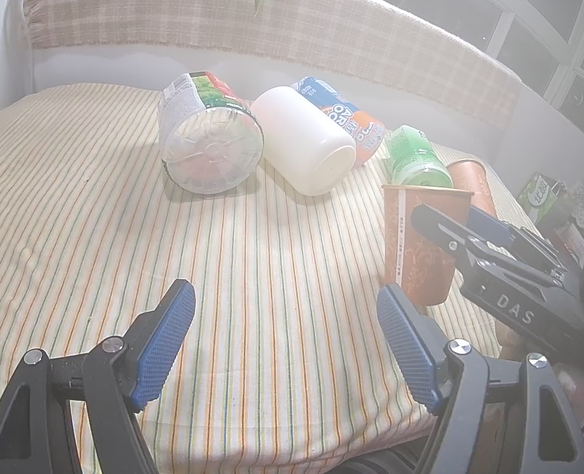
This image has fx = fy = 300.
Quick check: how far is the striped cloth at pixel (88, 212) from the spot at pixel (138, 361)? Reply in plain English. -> About 18.1 cm.
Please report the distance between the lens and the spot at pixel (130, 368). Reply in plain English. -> 6.8 cm.
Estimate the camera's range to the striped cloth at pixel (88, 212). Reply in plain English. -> 19.6 cm from the camera.
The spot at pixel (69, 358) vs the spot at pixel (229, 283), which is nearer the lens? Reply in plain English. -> It's the spot at pixel (69, 358).
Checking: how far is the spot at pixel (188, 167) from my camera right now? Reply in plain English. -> Roughly 21.2 cm from the viewpoint.
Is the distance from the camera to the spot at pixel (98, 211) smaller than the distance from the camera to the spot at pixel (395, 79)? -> Yes.
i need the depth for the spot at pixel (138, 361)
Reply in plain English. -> 7.0 cm, roughly.
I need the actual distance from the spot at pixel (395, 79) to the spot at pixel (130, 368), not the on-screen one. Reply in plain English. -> Around 50.0 cm.
